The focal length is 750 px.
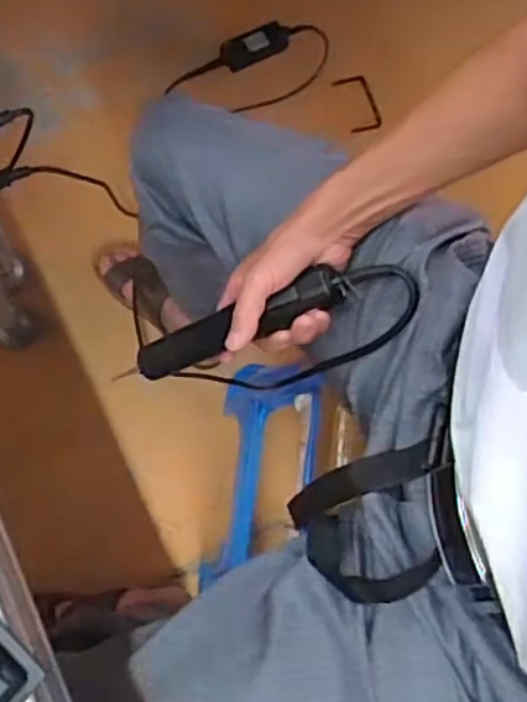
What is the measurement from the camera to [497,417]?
0.422 m

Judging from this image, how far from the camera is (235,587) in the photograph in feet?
2.013

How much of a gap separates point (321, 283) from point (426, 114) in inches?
5.86

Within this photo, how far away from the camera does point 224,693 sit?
56.0 centimetres

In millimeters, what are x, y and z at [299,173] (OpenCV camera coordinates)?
(31, -168, 695)

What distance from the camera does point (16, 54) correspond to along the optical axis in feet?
4.089

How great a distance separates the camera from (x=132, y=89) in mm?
1415

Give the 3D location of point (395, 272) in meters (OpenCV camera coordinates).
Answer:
(0.099, -0.064, 0.599)

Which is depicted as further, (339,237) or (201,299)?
(201,299)

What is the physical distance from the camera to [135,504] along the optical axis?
1.099m

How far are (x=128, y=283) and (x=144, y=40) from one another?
554mm

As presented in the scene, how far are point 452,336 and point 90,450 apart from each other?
2.234ft

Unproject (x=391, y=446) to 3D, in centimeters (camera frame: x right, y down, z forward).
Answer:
(8.8, 6.6, 57.4)

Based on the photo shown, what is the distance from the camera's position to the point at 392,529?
1.832 feet

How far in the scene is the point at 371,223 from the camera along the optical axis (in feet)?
1.993

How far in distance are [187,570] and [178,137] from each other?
658 mm

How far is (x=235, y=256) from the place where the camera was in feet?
2.344

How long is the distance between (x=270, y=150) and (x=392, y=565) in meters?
0.377

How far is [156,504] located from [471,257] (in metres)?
0.677
